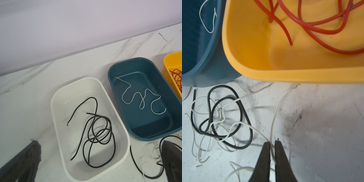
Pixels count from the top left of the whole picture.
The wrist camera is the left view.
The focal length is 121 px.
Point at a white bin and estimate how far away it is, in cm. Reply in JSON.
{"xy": [63, 92], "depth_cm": 39.2}
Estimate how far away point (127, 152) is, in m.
0.27
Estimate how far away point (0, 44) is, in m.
0.46
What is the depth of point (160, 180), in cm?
29.2
